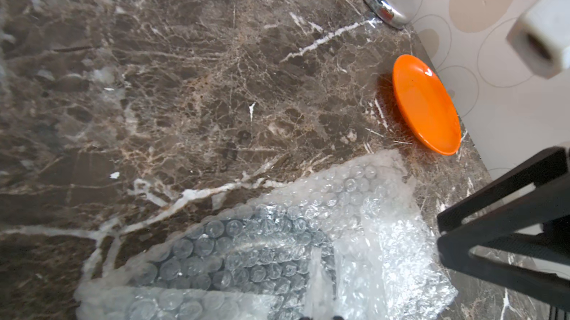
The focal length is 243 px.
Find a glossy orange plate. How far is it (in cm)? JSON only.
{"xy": [426, 104], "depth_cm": 36.5}
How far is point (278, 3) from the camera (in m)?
0.257
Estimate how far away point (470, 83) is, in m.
0.488
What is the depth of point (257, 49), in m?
0.222
